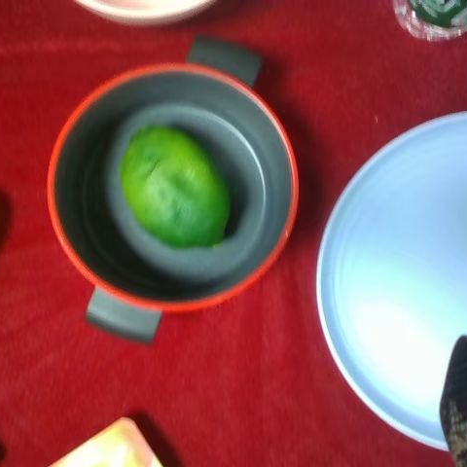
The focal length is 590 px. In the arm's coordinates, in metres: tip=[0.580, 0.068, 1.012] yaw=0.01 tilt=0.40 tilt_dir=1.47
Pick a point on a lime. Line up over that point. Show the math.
Lime: at (177, 197)
Going straight down, the gripper lands at: (168, 280)
Error right in the image ≈ 0.006 m
Error up in the image ≈ 0.053 m
Image right, in the arm's axes = (cos(yaw), sin(yaw)) = (cos(0.01), sin(0.01)) = (1.000, 0.010)
Image up, in the arm's axes = (-sin(yaw), cos(yaw)) = (-0.010, 1.000)
Move = error right * image right + error up * image up = 0.006 * (1.000, 0.010) + 0.053 * (-0.010, 1.000) = (0.005, 0.053) m
New position = tip + move = (0.580, 0.068) + (0.005, 0.053) = (0.585, 0.121) m
Length of the move = sqrt(0.005^2 + 0.053^2) = 0.053 m
Lined up before moving (within 0.02 m)? 0.053 >= 0.02, so no
